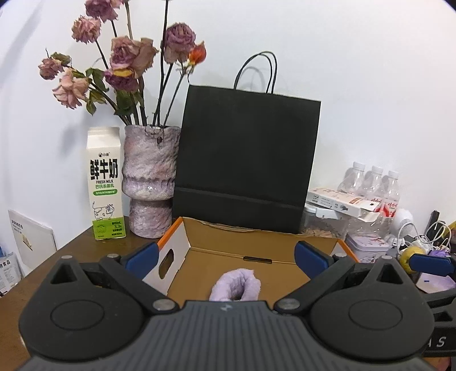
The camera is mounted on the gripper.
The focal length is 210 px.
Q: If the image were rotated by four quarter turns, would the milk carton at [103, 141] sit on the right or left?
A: left
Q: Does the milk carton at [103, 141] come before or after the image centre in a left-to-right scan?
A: before
